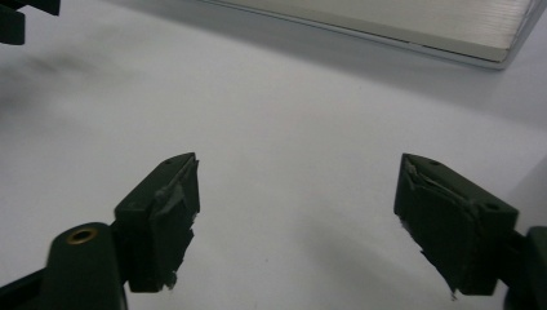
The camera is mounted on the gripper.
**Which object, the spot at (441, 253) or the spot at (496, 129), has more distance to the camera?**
spot at (496, 129)

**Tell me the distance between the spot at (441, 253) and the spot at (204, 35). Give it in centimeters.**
27.6

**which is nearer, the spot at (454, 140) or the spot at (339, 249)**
spot at (339, 249)

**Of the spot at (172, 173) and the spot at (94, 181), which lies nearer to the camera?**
spot at (172, 173)

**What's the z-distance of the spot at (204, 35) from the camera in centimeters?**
28.0

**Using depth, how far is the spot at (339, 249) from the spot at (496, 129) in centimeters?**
12.2

